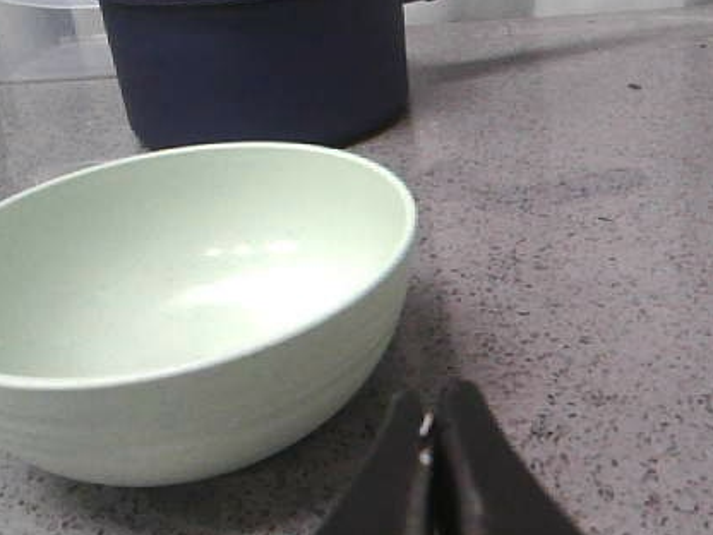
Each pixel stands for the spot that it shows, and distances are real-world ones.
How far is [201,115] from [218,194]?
4.79 inches

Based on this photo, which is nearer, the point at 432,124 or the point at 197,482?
the point at 197,482

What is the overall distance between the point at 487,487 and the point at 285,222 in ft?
0.81

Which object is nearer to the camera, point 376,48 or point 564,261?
point 564,261

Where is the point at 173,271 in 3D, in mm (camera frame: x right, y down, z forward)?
(-69, 1, 332)

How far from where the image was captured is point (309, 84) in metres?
0.42

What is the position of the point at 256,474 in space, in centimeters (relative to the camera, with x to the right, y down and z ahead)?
(-3.0, 6.2, 26.3)

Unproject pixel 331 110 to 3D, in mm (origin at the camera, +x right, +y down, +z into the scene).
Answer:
(-13, -82, 438)

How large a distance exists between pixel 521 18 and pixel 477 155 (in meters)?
0.33

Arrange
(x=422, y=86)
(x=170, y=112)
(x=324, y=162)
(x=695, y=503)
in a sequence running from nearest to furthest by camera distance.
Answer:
(x=695, y=503)
(x=324, y=162)
(x=170, y=112)
(x=422, y=86)

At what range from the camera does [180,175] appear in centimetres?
32.7

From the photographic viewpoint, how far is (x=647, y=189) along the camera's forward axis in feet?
1.17

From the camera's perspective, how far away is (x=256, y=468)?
0.865 feet

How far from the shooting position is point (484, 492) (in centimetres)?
8.5

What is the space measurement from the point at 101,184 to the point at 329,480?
0.464 feet

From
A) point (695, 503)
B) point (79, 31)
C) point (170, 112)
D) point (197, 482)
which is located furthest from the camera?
point (79, 31)

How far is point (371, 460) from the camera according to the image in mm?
93

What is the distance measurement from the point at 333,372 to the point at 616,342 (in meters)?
0.11

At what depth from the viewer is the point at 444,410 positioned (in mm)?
105

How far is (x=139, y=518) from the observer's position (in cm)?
25.7

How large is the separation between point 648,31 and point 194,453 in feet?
1.75

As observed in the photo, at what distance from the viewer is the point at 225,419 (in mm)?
211
